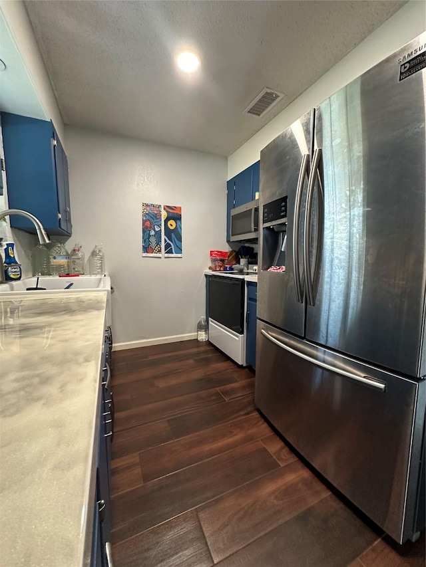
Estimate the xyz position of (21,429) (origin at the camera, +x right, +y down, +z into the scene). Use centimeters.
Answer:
(-22, 17, 27)

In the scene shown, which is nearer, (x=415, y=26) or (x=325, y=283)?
(x=325, y=283)

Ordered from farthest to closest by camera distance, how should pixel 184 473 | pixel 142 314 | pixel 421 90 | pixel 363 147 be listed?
pixel 142 314, pixel 184 473, pixel 363 147, pixel 421 90

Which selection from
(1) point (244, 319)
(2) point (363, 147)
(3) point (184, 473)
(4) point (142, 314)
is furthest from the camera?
(4) point (142, 314)

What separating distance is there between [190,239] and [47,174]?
1592 millimetres

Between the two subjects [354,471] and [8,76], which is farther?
[8,76]

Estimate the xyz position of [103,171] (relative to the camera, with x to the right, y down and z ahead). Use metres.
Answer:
(-1.21, -1.24, 2.51)

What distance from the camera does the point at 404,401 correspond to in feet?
2.62

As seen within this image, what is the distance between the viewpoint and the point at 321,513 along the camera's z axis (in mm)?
980

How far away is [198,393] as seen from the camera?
6.07 feet

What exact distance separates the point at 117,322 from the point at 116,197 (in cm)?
145

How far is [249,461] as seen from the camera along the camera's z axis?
1.22m

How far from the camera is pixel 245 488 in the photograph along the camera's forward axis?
1.08 meters

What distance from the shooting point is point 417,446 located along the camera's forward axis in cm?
79

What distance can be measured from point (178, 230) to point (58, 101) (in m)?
1.59

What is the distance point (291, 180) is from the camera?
122cm

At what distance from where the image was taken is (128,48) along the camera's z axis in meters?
1.53

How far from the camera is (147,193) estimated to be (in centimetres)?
271

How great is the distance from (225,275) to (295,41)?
1846 mm

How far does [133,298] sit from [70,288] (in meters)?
1.05

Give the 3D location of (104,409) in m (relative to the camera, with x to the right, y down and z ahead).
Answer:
(-0.37, 0.43, 0.77)

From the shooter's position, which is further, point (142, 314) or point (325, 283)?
point (142, 314)

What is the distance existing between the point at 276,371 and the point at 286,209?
0.95 metres
